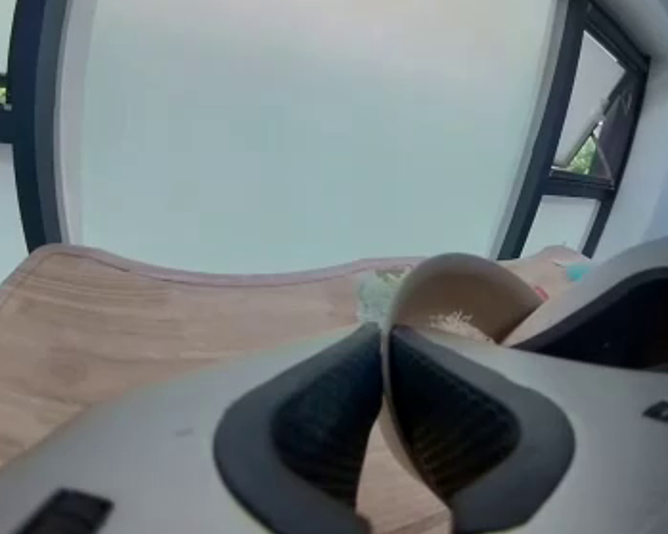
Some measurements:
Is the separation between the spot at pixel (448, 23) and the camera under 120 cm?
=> Yes
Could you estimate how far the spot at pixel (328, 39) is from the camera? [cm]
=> About 58 cm.
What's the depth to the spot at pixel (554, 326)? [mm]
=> About 91 mm.
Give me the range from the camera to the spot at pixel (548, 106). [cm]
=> Roughly 81 cm from the viewpoint.
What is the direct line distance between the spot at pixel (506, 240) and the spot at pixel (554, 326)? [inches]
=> Roughly 49 in.
